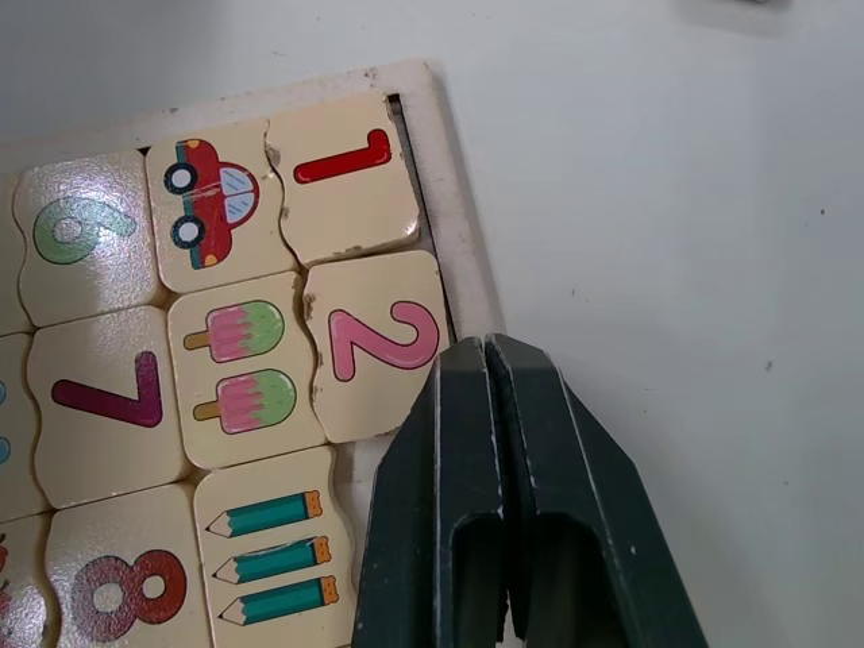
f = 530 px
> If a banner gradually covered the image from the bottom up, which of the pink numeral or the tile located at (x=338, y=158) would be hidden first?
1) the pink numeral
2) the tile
1
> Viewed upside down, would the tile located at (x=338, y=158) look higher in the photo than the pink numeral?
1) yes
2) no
2
